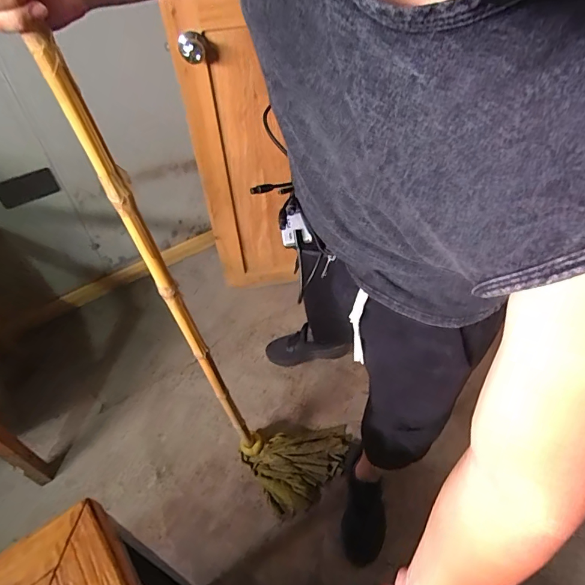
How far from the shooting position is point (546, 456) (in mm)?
270

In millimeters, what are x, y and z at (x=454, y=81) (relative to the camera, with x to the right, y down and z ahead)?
(73, -96, 184)

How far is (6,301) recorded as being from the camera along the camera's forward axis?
60.10 inches

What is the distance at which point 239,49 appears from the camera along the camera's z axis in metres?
1.097

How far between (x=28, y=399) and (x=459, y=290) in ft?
5.762

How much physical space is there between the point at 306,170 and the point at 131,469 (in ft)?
3.944

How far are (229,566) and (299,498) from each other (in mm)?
243

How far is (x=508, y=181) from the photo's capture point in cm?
19.1

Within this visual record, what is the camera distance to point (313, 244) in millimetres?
575

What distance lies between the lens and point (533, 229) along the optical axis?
0.187m

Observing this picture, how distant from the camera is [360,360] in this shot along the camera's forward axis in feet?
2.331

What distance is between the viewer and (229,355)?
1.523 metres

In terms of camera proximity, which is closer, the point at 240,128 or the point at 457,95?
the point at 457,95

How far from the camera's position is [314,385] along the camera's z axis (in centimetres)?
139.9

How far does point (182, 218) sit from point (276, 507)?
4.148 ft

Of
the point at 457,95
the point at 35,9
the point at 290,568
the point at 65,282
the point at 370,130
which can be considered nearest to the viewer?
the point at 457,95

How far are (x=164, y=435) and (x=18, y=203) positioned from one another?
94.8 cm

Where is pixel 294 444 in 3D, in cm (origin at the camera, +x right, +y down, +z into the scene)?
(0.6, 45.6, 121.7)

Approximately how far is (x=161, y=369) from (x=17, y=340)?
0.598 m

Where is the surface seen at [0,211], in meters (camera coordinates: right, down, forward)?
(-0.991, -0.275, 1.376)

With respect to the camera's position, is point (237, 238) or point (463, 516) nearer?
point (463, 516)

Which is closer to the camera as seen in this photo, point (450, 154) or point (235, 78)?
point (450, 154)

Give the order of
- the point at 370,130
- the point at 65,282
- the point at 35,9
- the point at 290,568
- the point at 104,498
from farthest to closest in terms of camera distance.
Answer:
1. the point at 65,282
2. the point at 104,498
3. the point at 290,568
4. the point at 35,9
5. the point at 370,130
